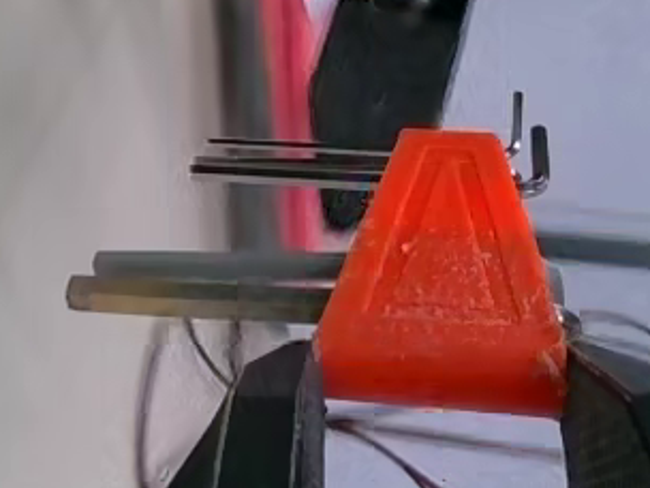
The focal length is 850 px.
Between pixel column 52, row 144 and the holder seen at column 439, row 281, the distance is 7.8 inches.
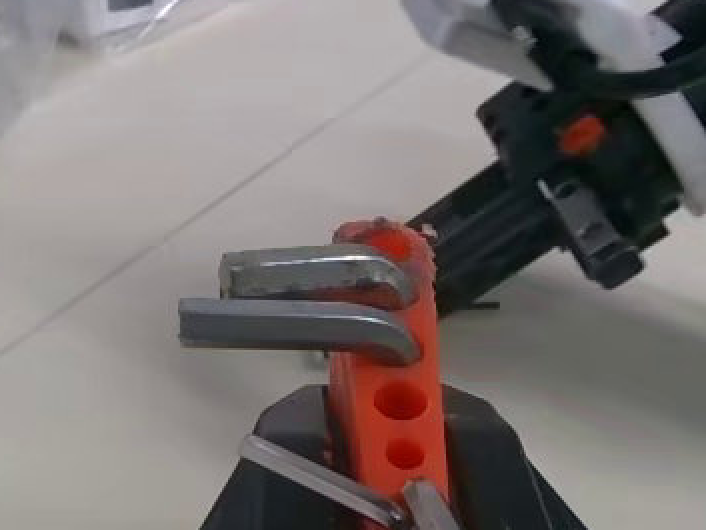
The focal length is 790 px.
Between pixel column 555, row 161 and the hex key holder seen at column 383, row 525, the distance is 7.0 inches.
